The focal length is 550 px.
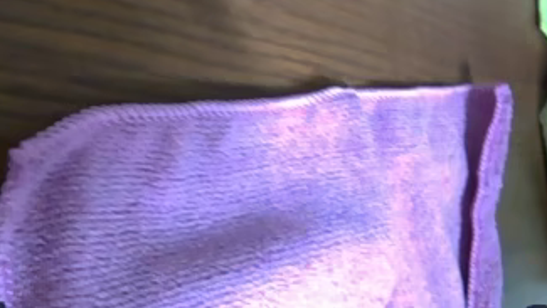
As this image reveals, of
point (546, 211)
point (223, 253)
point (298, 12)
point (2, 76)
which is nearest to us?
point (2, 76)

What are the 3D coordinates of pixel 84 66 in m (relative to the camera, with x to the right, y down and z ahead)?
(-0.048, -0.023, 0.138)

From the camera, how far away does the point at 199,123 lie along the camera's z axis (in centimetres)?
16.1

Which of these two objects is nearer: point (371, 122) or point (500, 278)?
point (371, 122)

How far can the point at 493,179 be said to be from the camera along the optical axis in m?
0.310

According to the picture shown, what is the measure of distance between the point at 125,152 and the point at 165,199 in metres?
0.019

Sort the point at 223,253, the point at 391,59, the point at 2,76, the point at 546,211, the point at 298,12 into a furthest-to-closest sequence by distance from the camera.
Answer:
the point at 546,211
the point at 391,59
the point at 298,12
the point at 223,253
the point at 2,76

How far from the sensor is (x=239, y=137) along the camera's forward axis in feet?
0.572

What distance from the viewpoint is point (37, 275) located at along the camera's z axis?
0.416ft

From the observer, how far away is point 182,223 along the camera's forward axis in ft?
0.514

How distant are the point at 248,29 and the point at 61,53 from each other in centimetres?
6.7

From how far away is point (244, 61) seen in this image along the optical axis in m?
0.180

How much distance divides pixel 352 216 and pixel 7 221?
12.7cm

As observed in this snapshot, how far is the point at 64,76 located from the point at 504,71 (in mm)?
290

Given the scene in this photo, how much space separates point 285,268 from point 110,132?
7.4cm

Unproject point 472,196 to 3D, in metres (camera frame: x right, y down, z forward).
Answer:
(0.107, 0.022, 0.298)

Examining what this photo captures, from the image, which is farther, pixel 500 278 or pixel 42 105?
pixel 500 278

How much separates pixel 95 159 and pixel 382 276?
0.134 m

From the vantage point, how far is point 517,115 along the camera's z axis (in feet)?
1.187

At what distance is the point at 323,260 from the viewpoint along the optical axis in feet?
0.636

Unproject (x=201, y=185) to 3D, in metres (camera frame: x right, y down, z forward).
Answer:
(-0.022, 0.009, 0.162)

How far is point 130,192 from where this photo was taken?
144 mm
